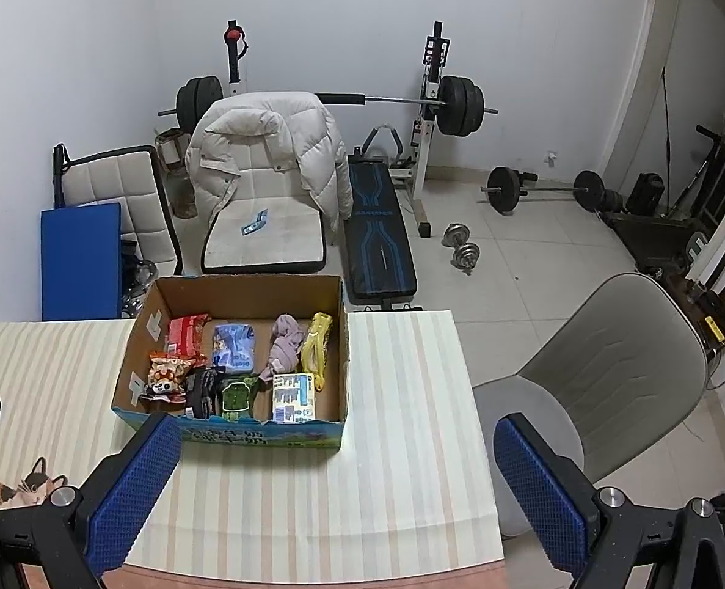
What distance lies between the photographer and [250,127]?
1.17 meters

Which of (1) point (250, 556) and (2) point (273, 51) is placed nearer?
(1) point (250, 556)

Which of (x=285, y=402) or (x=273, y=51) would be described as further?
(x=273, y=51)

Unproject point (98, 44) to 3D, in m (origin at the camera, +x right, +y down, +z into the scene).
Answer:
(-1.016, -0.998, 0.958)

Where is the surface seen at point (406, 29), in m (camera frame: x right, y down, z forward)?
(0.240, -1.351, 1.574)

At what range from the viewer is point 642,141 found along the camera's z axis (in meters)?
1.90

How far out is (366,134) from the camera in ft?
6.52

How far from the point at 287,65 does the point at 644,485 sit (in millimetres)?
2560

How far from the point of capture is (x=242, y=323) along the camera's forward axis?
24.63 inches

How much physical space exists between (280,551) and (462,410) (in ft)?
1.14

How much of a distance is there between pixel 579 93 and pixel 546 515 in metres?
2.51

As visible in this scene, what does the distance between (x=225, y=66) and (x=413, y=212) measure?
51.14 inches

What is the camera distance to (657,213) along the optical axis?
7.241 feet

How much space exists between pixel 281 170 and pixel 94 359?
3.182ft

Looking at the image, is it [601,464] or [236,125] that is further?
[236,125]

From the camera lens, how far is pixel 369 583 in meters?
0.39

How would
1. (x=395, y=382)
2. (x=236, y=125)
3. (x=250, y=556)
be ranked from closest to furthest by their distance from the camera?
(x=250, y=556), (x=395, y=382), (x=236, y=125)

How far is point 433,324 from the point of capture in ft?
2.24

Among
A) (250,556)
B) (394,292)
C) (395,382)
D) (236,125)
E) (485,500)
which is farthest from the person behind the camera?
(394,292)

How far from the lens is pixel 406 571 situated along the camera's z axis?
1.326ft

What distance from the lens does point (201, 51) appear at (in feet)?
5.09

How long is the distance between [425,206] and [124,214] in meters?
1.55

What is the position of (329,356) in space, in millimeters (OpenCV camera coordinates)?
(-52, 98, 596)
